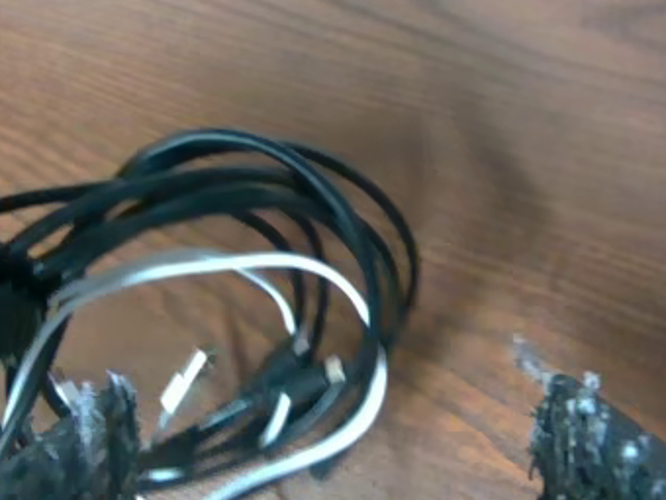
### Please tell me the depth of the point at column 525, row 116 as seen from the camera. Reply in plain English.
From the lens, the point at column 525, row 116 is about 13.2 inches away.

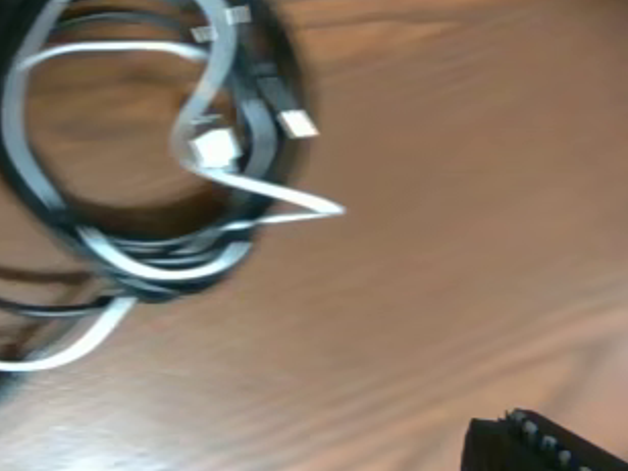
### Please tell me the depth of the point at column 626, row 125 as seen from the camera. Reply in plain English.
From the lens, the point at column 626, row 125 is about 15.6 inches away.

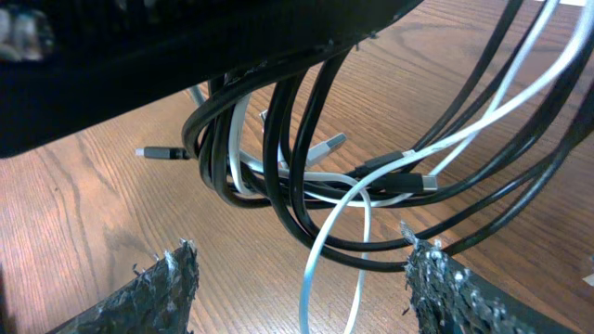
### Please tell me the depth of the point at column 447, row 243 as seen from the camera. Reply in plain English.
From the lens, the point at column 447, row 243 is about 10.3 inches away.

